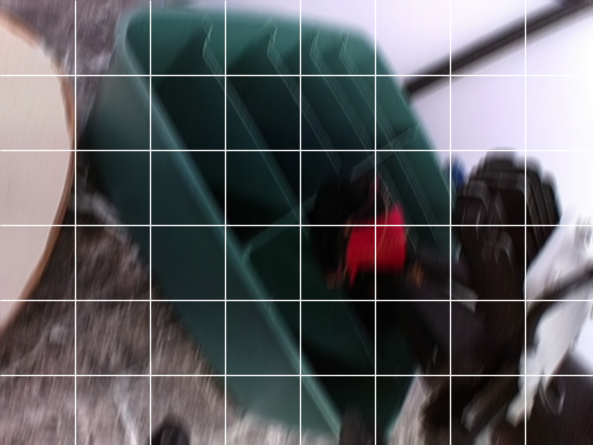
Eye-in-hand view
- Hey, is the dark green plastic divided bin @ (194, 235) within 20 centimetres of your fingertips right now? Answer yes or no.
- yes
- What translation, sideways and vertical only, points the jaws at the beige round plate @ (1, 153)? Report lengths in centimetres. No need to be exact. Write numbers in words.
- thirteen centimetres to the left and seven centimetres up
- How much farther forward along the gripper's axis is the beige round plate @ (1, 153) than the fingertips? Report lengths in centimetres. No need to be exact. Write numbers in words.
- eight centimetres
